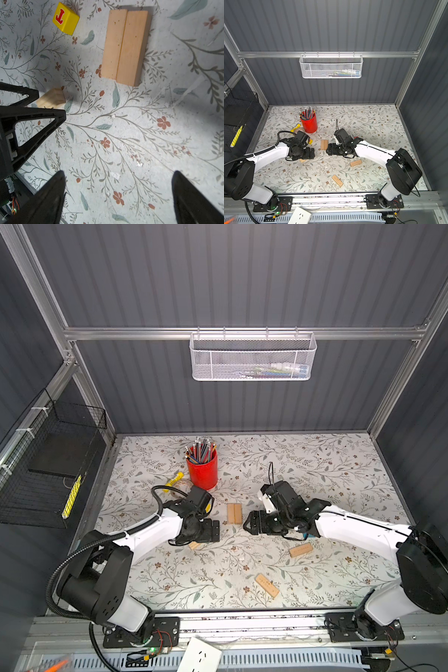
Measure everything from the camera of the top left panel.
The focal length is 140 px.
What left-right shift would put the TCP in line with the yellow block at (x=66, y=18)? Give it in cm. Close to 7.1 centimeters to the left.
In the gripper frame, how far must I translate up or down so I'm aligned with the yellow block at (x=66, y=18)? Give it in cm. About 9.5 centimeters up.
